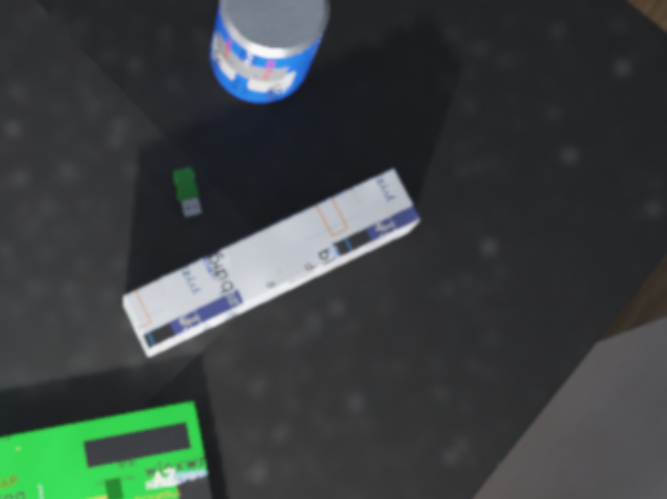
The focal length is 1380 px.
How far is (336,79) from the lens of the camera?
1029mm

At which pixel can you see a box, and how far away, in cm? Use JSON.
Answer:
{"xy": [269, 261], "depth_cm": 94.8}

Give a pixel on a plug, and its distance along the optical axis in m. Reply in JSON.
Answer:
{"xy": [187, 191], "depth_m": 0.988}

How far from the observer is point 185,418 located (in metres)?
0.948

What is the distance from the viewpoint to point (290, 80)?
97.9 cm

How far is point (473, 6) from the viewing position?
105.6 cm
